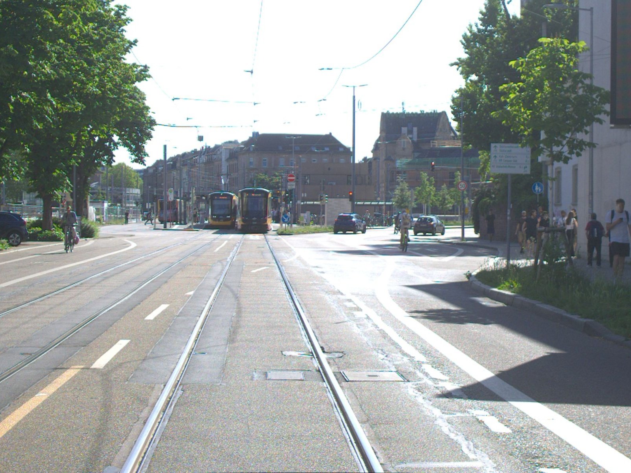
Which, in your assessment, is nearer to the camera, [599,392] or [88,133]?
[599,392]

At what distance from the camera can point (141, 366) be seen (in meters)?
13.7

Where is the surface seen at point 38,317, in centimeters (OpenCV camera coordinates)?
(-405, 118, 1975)

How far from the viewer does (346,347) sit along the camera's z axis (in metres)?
16.0

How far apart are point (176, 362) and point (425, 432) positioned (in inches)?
198

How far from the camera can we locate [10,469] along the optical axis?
319 inches

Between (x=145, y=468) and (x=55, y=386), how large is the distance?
3.93 meters

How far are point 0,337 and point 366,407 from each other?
23.8ft

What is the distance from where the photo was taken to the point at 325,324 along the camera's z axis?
1901 cm

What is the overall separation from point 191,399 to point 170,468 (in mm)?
3100

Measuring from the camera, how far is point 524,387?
12.7 m

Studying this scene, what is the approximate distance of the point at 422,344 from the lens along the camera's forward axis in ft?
54.0

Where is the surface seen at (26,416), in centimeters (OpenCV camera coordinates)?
(-218, 135, 1016)

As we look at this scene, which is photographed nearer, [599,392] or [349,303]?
[599,392]

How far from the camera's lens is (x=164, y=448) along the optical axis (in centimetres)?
892

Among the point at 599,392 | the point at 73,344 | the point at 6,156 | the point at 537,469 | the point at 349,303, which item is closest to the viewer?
the point at 537,469

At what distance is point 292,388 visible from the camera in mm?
12058

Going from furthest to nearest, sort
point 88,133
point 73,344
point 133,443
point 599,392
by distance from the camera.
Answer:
point 88,133 → point 73,344 → point 599,392 → point 133,443

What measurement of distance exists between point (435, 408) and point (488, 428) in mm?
1070

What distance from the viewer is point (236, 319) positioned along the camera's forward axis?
19747 millimetres

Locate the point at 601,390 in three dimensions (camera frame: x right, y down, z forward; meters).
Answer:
(2.69, 1.44, 12.76)

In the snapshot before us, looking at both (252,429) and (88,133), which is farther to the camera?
(88,133)

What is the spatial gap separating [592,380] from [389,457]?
5.40 metres
